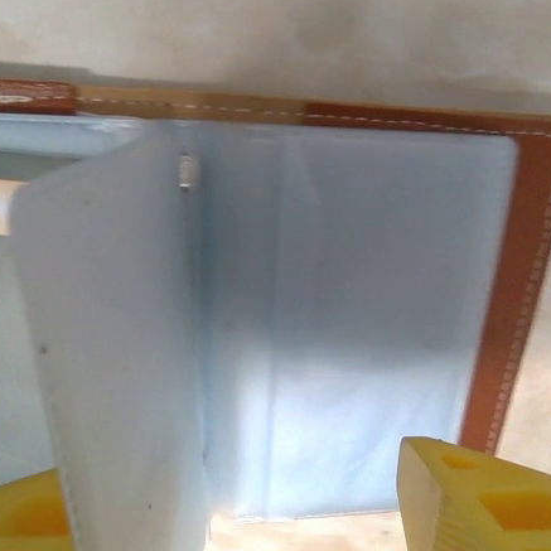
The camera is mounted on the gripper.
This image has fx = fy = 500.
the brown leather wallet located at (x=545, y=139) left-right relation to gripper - right
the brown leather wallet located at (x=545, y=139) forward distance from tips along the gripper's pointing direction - 3.5 cm
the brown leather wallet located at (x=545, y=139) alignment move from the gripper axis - right: 5.4 cm and up: 5.3 cm
